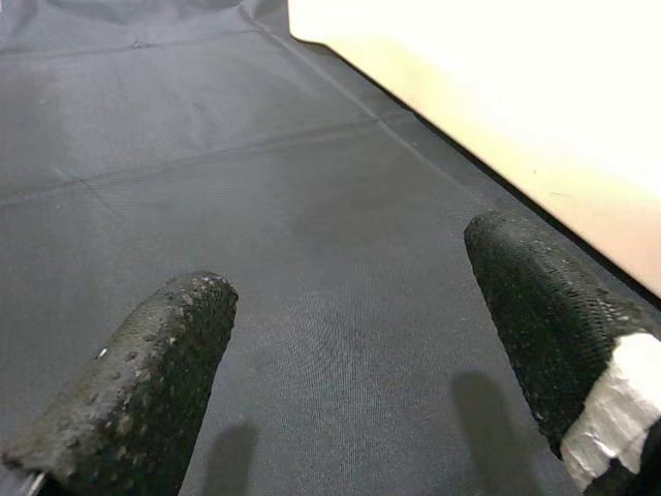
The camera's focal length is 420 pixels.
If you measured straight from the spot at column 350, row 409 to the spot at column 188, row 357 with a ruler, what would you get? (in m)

Somewhere around 0.087 meters.

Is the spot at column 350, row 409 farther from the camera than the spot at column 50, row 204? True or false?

false

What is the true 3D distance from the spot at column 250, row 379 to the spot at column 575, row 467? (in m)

It's about 0.110 meters.

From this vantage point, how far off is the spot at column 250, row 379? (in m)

Roughly 0.152 meters from the viewpoint.

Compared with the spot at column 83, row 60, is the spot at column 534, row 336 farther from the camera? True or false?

false

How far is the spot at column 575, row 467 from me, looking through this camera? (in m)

About 0.067 meters from the camera.

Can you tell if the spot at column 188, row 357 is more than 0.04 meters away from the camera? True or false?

true

